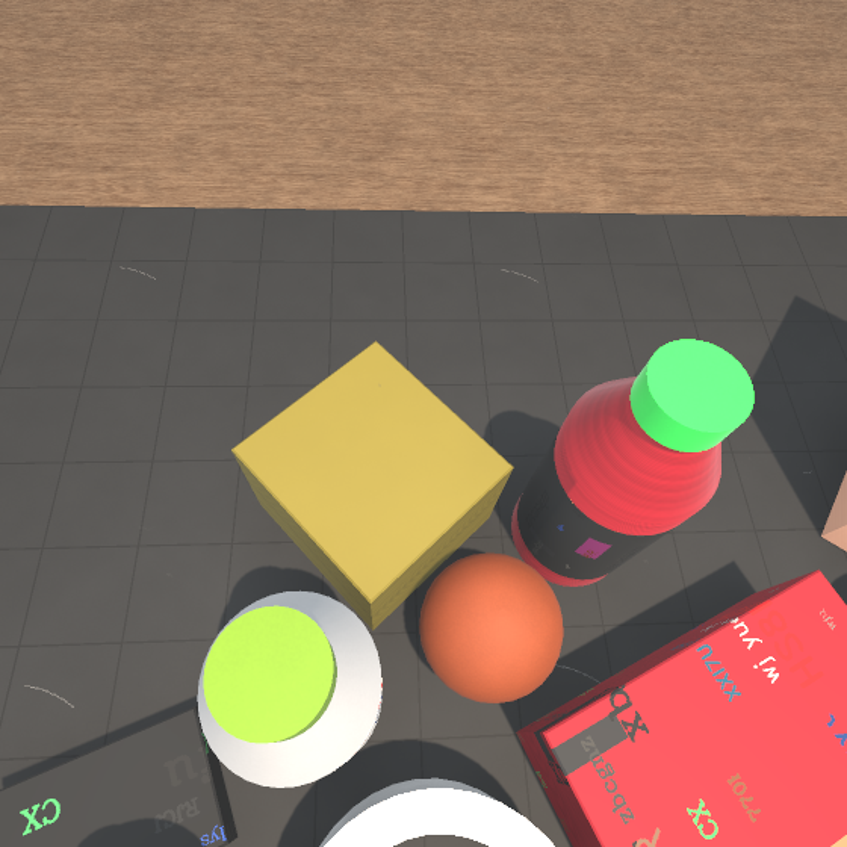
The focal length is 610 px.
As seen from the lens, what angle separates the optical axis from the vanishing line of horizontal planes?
Around 63 degrees
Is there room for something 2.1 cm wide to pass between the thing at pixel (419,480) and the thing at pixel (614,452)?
No
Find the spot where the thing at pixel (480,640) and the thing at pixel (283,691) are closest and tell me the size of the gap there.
Around 1.9 cm
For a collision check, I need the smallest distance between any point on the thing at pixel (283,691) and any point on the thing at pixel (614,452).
Around 8.1 cm
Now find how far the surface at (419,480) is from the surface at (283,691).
Around 10.3 cm
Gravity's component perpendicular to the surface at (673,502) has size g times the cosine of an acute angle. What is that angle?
Around 63 degrees
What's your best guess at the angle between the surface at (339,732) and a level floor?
Around 62 degrees
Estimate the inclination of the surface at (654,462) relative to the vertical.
Around 27 degrees
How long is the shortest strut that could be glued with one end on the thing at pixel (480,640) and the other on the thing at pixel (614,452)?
Around 1.0 cm
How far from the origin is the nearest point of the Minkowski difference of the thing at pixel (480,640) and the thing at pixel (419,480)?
Around 0.6 cm
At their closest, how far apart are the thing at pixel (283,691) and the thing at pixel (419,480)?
Around 0.8 cm
